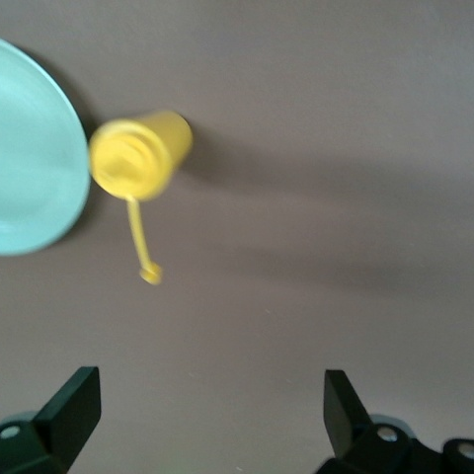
<question>Is the mint-green plate located at column 7, row 175 less than 60 cm from where the fingers end? Reply YES or NO.</question>
<answer>YES.</answer>
<question>how far is the hand from the yellow squeeze bottle located at column 136, row 153 at the finger tips
Answer in centimetres.</question>
<answer>13.1 cm.</answer>
